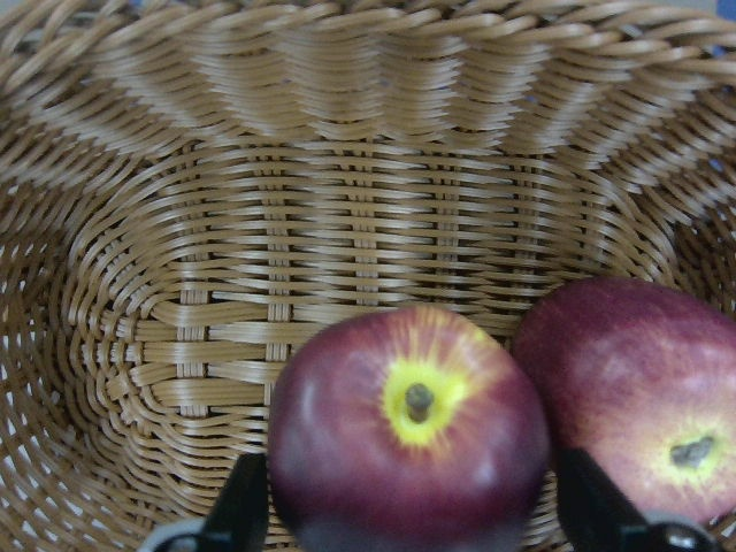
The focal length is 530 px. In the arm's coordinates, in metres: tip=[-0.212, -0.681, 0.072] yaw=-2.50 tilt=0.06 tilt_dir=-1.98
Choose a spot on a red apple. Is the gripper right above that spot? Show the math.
Red apple: pixel (409, 442)
Where the gripper would land: (409, 468)
Error right in the image ≈ -0.002 m
Error up in the image ≈ 0.019 m
Image right, in the arm's axes = (cos(yaw), sin(yaw)) = (cos(-2.50), sin(-2.50)) = (-0.801, -0.598)
Image up, in the arm's axes = (-sin(yaw), cos(yaw)) = (0.598, -0.801)
Move = error right * image right + error up * image up = -0.002 * (-0.801, -0.598) + 0.019 * (0.598, -0.801) = (0.013, -0.014) m
Goal = tip + move = (-0.212, -0.681) + (0.013, -0.014) = (-0.199, -0.695) m
Distance to move = sqrt(0.013^2 + (-0.014)^2) = 0.019 m
Lined up (within 0.02 m)? 0.019 < 0.02, so yes
